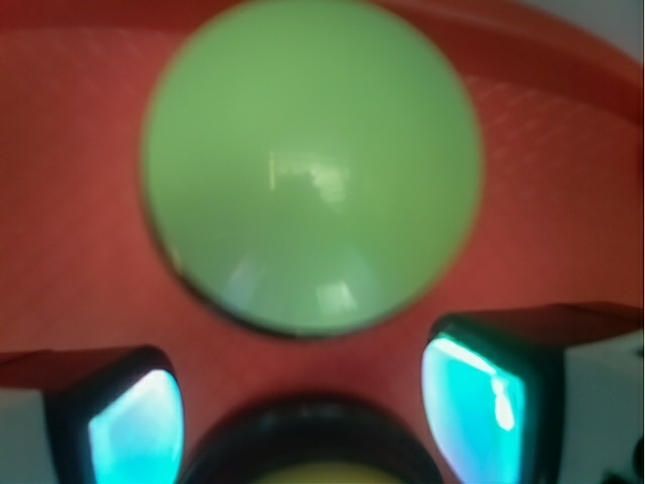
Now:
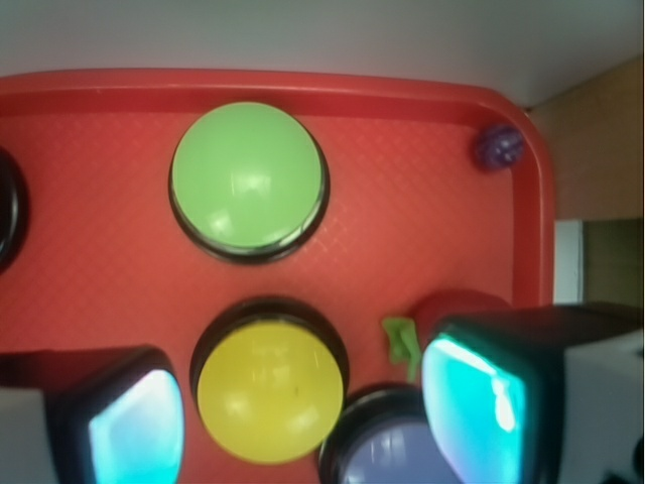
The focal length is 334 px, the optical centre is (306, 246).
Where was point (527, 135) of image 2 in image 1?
out of view
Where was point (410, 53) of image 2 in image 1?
out of view
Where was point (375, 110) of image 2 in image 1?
[524, 81]
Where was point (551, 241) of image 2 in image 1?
out of view
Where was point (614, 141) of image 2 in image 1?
out of view
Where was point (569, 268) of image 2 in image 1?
out of view
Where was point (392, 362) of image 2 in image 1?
out of view
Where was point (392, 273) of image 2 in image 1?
hidden
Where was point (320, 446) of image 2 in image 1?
out of view
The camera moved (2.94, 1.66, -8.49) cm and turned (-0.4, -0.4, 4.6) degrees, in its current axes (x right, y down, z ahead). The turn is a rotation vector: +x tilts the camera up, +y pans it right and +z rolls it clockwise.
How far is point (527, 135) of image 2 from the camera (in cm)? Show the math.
Match in image 1: out of view, so can't triangulate
Estimated depth ≈ 19.0 cm
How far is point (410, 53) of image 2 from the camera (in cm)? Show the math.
Match in image 1: out of view, so can't triangulate
Estimated depth ≈ 16.1 cm
